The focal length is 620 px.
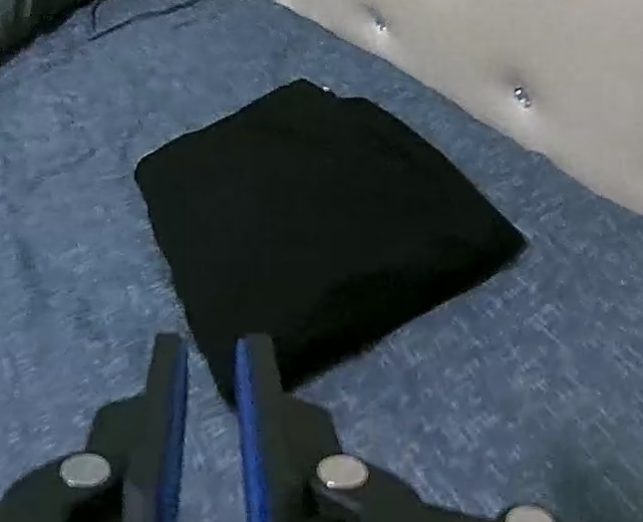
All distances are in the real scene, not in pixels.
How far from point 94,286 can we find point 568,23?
45.8 cm

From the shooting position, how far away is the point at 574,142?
0.453m

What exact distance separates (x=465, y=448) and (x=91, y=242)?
0.416 meters

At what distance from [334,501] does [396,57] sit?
59.5 centimetres

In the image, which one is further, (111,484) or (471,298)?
(471,298)

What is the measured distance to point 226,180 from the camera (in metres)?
0.509

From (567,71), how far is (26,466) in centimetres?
51.0

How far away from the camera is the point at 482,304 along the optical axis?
16.05 inches

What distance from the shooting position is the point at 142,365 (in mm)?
459

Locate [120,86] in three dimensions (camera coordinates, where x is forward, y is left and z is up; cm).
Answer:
(77.3, 26.9, 23.6)

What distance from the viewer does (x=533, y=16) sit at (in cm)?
41.3

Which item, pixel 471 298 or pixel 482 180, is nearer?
pixel 471 298

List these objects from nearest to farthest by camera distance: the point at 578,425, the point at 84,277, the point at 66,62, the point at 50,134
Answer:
the point at 578,425, the point at 84,277, the point at 50,134, the point at 66,62

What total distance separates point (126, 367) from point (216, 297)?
0.102 m

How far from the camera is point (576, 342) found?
1.207 ft

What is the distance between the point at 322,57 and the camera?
65.8 centimetres

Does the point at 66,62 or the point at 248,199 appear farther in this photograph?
the point at 66,62

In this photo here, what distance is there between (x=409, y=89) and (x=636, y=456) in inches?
15.71

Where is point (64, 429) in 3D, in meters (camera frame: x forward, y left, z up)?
(0.438, 0.196, -0.137)

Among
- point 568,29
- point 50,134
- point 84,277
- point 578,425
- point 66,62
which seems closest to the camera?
point 578,425

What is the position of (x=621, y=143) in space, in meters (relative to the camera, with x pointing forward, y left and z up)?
(0.411, -0.226, 0.079)

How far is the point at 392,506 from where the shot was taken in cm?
7.8

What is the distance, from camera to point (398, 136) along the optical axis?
478 mm
